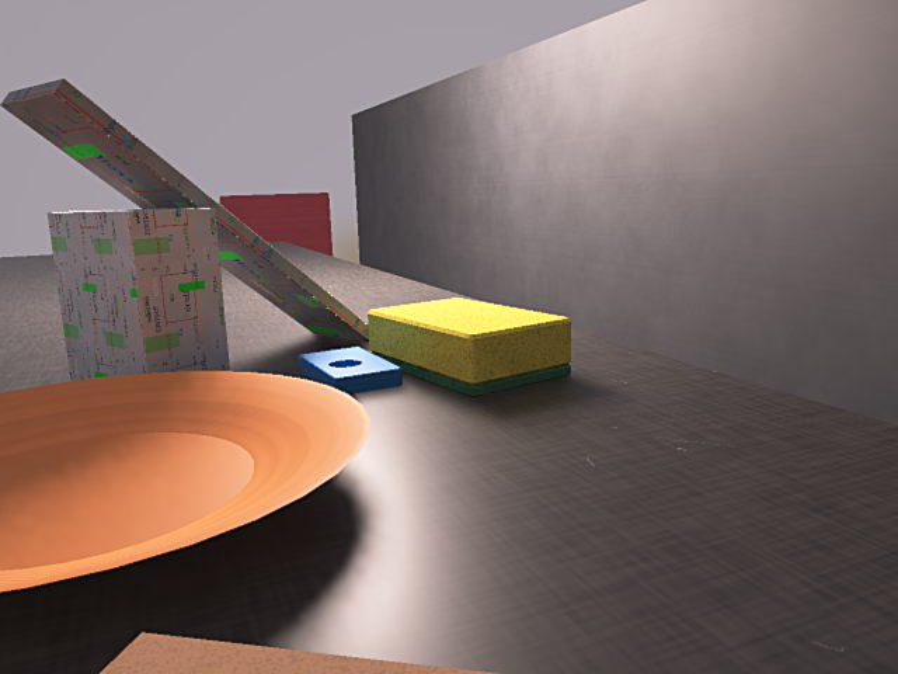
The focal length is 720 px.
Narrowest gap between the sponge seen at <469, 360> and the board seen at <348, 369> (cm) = 0.7
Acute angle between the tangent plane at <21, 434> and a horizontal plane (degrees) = 21
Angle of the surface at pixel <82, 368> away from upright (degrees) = 0
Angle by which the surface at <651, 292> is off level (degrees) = 90
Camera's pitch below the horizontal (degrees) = 12
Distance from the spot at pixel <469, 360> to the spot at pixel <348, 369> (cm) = 7.3
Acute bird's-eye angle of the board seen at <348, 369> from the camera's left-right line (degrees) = 62
